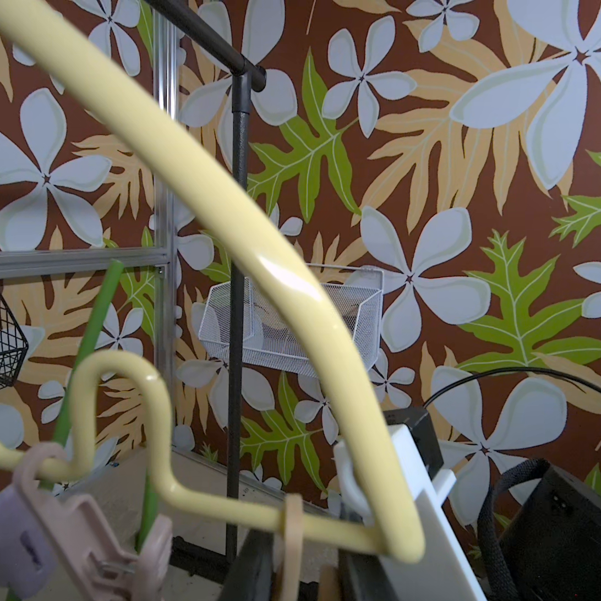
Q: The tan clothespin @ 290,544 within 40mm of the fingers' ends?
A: yes
